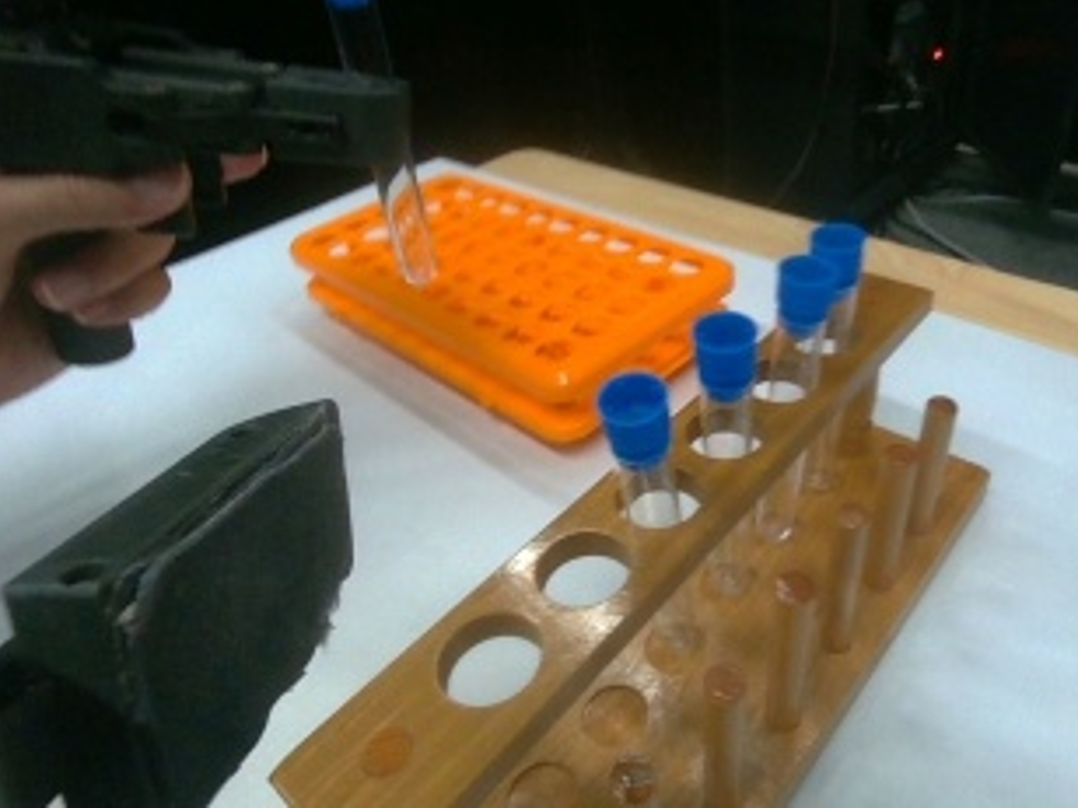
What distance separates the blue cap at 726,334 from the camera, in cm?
About 19.2 centimetres.

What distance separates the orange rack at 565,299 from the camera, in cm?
About 36.1 centimetres.

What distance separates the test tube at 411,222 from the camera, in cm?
About 25.9 centimetres.

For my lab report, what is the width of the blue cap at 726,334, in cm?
About 1.3 centimetres.

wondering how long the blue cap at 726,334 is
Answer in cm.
About 2.2 centimetres.

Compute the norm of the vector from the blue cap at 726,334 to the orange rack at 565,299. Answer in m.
About 0.181 metres.

